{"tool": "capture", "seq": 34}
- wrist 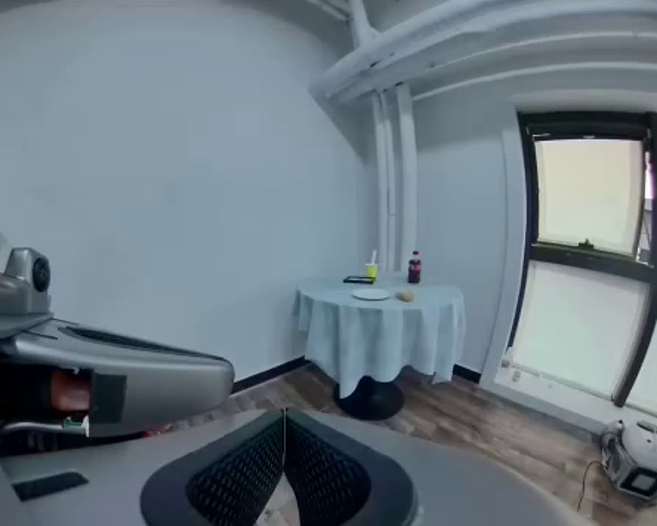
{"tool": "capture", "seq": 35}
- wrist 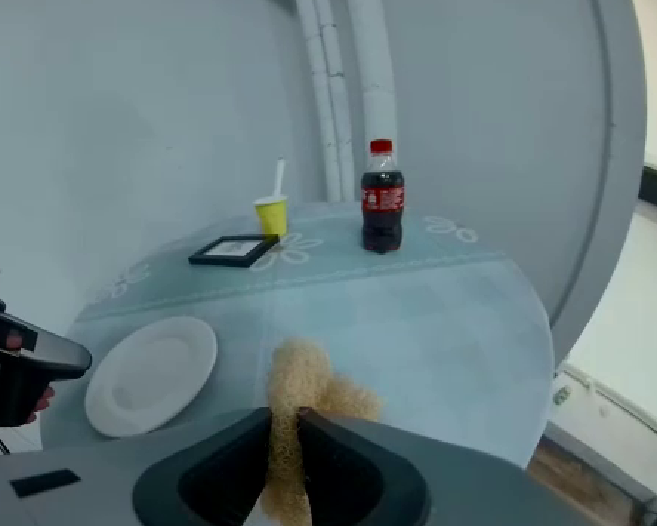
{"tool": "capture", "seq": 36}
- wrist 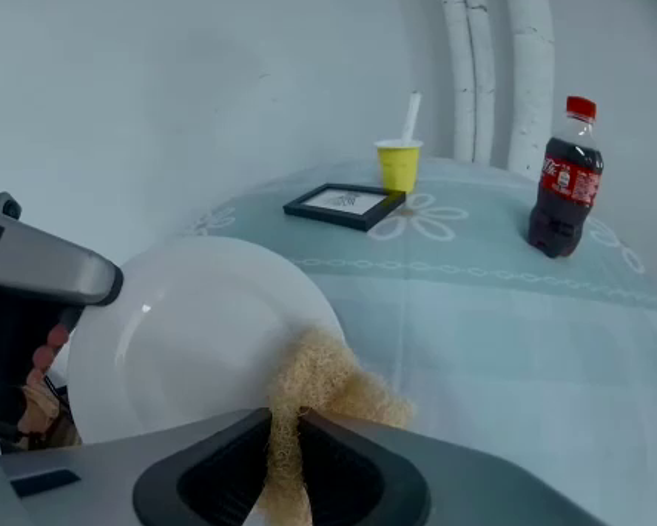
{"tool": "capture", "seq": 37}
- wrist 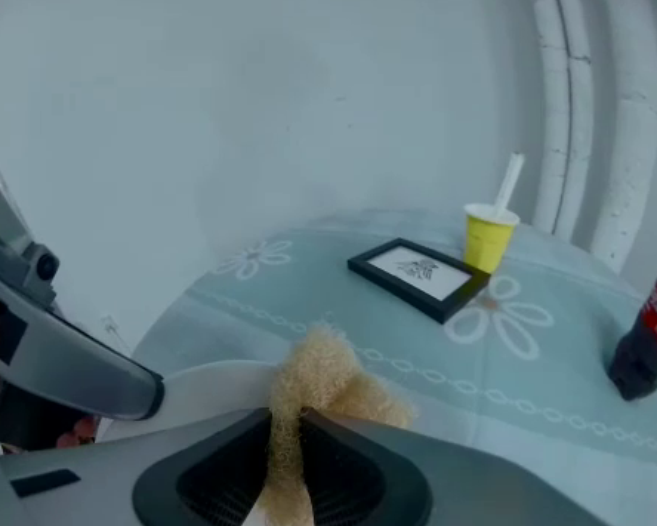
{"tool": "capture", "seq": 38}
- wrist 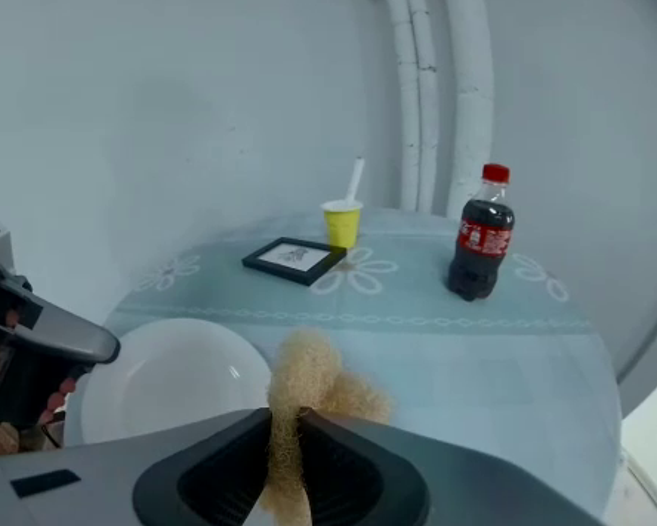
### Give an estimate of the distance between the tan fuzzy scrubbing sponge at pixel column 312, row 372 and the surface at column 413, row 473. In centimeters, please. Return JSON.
{"result_cm": 6.9}

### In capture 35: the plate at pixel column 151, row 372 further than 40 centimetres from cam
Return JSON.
{"result": false}

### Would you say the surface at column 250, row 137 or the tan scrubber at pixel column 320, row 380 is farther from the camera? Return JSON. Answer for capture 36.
{"result": "surface at column 250, row 137"}

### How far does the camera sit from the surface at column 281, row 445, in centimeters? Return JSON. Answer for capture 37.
{"result_cm": 8.1}

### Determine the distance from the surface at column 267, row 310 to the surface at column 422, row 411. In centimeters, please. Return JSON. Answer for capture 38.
{"result_cm": 20.8}

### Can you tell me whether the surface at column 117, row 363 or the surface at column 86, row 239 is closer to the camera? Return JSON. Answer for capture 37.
{"result": "surface at column 117, row 363"}

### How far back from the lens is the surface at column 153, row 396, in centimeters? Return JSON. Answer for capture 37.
{"result_cm": 6.6}

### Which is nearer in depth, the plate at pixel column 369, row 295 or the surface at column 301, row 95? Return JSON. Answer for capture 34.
{"result": "plate at pixel column 369, row 295"}

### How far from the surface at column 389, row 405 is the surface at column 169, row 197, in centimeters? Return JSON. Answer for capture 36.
{"result_cm": 76.5}

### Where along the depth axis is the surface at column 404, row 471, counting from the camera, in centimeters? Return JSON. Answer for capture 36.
{"result_cm": 4.7}

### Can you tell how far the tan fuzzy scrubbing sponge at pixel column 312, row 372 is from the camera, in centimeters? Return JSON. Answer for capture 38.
{"result_cm": 10.6}

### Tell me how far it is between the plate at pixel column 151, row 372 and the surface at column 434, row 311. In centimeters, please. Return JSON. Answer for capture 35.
{"result_cm": 29.7}

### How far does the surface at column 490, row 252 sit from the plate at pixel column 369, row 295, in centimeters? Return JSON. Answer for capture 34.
{"result_cm": 91.9}

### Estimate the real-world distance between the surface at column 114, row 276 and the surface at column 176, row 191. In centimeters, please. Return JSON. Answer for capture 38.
{"result_cm": 36.6}

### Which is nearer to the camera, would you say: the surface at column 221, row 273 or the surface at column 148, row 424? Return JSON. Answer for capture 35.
{"result": "surface at column 148, row 424"}

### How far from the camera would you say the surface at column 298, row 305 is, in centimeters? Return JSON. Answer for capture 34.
{"result_cm": 101.5}

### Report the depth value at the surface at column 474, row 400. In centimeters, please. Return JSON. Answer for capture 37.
{"result_cm": 14.3}

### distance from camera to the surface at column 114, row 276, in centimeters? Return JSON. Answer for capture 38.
{"result_cm": 55.0}

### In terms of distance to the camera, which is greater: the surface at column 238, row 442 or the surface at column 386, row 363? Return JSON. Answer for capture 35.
{"result": "surface at column 386, row 363"}

